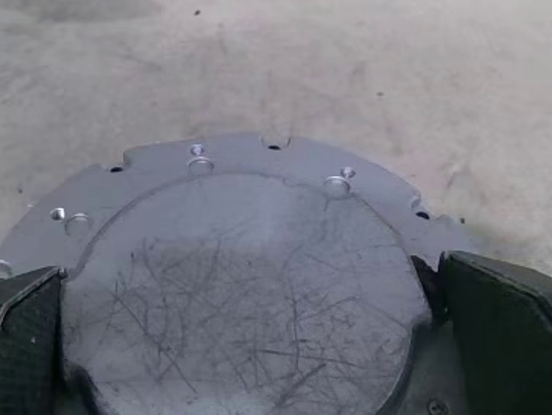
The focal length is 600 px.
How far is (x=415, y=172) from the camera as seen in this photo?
0.17 metres

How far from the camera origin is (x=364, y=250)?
0.340ft

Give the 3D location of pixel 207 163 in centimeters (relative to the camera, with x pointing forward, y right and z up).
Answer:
(12.1, -1.4, 0.9)

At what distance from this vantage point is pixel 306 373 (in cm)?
8.8

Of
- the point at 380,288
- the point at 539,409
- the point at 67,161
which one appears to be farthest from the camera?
the point at 67,161

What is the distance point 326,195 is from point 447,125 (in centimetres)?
7.8

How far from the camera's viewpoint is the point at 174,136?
172 millimetres

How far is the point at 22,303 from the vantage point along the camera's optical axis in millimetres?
77

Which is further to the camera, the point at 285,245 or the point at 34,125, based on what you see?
the point at 34,125

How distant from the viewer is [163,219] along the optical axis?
0.10 meters

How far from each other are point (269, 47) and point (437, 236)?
4.07 inches

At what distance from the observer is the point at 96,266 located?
98mm

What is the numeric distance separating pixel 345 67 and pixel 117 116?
7.1 cm

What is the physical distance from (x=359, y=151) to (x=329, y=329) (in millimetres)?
85

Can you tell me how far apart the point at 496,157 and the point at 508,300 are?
3.65 inches

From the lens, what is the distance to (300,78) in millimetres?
188

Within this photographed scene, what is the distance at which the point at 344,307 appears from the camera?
9.6 cm

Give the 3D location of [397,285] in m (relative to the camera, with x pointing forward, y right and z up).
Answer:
(0.099, 0.019, -0.013)

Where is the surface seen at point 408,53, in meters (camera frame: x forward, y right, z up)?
(0.195, 0.041, 0.048)

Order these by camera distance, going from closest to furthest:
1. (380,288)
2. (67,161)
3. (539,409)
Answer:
(539,409) < (380,288) < (67,161)

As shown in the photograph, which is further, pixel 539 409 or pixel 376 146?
pixel 376 146

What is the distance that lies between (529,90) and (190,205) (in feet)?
0.40

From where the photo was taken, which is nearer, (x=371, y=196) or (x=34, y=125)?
(x=371, y=196)
